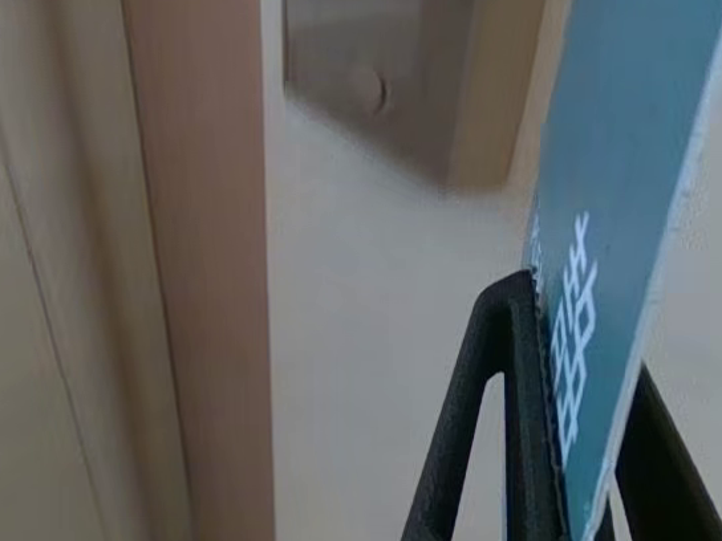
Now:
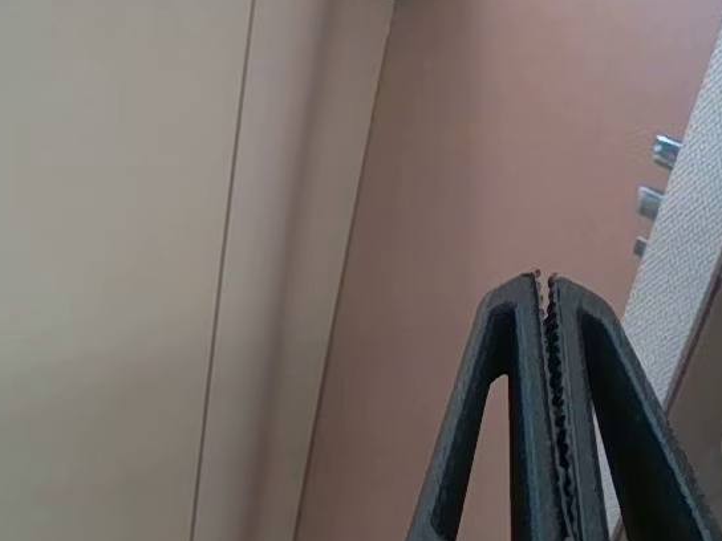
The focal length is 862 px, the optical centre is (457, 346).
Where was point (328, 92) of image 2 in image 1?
out of view
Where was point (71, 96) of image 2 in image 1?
out of view
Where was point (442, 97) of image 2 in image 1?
out of view
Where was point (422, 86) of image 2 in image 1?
out of view
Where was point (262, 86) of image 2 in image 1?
out of view
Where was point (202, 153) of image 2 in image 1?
out of view
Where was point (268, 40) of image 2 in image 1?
out of view
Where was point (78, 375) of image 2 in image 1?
out of view
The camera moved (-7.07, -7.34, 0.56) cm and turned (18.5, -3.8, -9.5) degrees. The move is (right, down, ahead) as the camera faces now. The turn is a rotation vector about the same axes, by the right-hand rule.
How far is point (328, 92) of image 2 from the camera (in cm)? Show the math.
Match in image 1: out of view, so can't triangulate
Estimated depth ≈ 53.9 cm
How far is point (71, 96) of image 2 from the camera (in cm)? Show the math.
Match in image 1: out of view, so can't triangulate
Estimated depth ≈ 41.9 cm
